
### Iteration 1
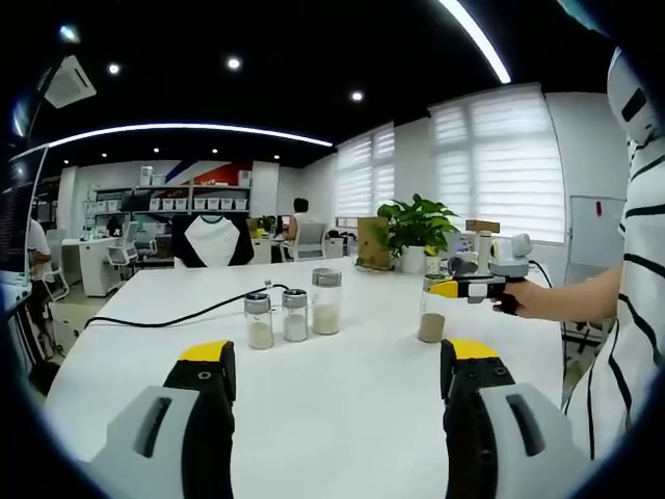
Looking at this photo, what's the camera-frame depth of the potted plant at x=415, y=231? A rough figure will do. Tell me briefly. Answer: The potted plant at x=415, y=231 sits about 89 cm away.

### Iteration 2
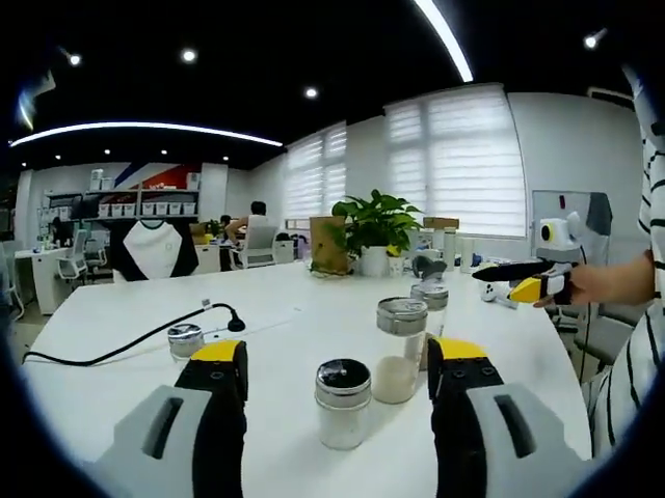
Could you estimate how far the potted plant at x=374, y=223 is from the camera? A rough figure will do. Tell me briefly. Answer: Looks like 85 cm.
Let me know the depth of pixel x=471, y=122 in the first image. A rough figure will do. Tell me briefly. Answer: Depth: 198 cm.
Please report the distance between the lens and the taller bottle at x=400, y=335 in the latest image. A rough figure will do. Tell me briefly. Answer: Roughly 19 cm from the viewpoint.

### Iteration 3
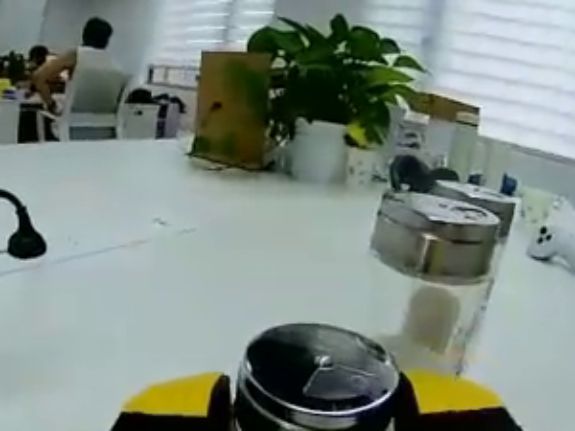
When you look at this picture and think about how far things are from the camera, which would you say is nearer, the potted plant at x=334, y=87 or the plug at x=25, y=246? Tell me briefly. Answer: The plug is closest.
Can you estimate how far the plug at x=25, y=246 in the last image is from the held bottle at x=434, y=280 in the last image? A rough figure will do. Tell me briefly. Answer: It's about 32 cm.

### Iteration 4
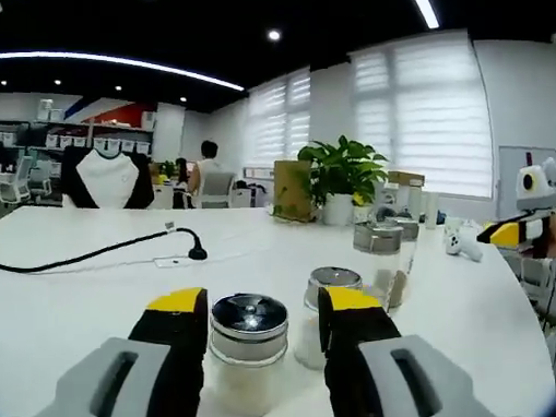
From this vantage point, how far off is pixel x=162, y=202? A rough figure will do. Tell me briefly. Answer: It's 249 cm away.
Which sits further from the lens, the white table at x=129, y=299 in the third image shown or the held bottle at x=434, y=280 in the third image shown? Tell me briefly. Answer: The white table is deeper.
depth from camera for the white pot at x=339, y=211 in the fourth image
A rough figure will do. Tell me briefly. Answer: That's 88 cm.
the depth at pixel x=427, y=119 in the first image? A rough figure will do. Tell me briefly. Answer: It's 249 cm away.
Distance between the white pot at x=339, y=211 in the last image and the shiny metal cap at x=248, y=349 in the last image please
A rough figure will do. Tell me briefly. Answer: Roughly 82 cm.
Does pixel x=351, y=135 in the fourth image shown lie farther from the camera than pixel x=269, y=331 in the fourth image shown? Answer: yes
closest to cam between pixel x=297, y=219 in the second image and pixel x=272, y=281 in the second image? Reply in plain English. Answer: Pixel x=272, y=281 in the second image, by the look of it.
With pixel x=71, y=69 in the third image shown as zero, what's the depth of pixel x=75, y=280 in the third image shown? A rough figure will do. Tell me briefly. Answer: -188 cm, approximately.
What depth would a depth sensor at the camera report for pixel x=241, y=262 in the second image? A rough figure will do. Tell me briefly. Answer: I'd say 250 cm.
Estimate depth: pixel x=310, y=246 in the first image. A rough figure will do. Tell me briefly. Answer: Roughly 280 cm from the viewpoint.
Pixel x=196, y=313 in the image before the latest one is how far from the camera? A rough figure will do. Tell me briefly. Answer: I'd estimate 28 cm.
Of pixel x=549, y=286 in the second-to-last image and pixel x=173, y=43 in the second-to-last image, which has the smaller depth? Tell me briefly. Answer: The nearer one is pixel x=549, y=286 in the second-to-last image.
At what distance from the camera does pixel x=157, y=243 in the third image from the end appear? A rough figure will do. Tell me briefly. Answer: Estimated at 74 cm.
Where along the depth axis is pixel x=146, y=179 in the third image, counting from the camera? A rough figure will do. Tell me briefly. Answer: It's 64 cm away.
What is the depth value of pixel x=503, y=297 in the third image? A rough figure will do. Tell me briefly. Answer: It's about 37 cm away.
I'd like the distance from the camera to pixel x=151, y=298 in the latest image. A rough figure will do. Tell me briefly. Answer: Somewhere near 24 cm.
